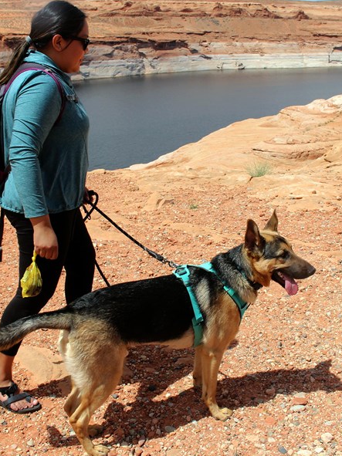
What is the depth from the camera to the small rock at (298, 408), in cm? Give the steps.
Edges: (289, 408), (305, 408)
Actual size across the view ~ 10.6 cm
Size in pixels = 305 - 289 = 16 px
Focal length ~ 480 px
Distance = focal length * actual size / size in pixels = 480 * 10.6 / 16 = 318.0 cm
